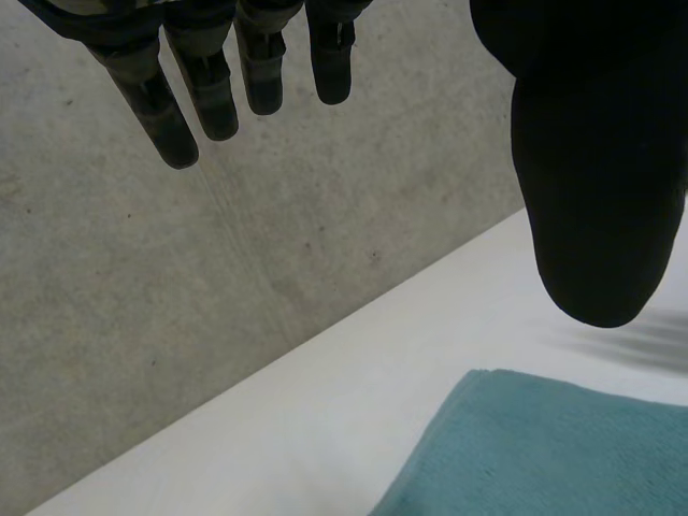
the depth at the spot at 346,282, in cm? Looks like 78.8 centimeters.
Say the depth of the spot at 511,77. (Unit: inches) 36.9 inches.
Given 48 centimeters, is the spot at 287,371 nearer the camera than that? No.
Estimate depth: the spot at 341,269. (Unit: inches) Close to 30.7 inches.
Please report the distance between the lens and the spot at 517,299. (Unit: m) Somewhere near 0.569 meters.
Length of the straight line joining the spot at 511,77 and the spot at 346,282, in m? Just about 0.601 meters.
